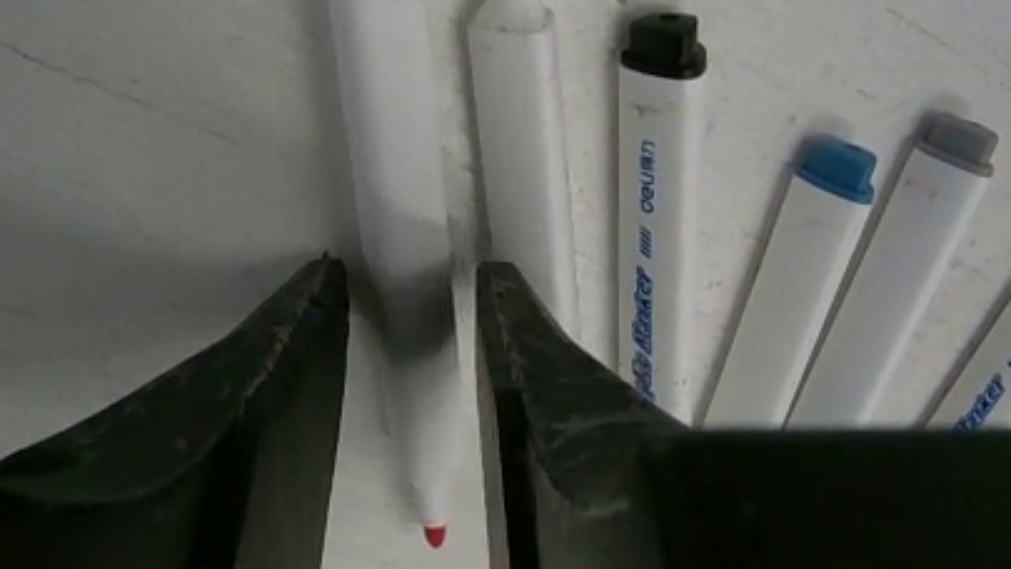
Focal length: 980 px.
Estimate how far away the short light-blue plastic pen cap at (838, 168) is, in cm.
15.0
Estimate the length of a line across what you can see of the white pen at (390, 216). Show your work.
Actual size: about 1.3 cm
Opposite edges: (358, 221), (445, 210)
Size in pixels = sqrt((445 - 358)^2 + (221 - 210)^2) = 88 px
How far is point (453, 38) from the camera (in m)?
0.139
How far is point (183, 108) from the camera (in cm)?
13.3
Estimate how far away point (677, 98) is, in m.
0.140
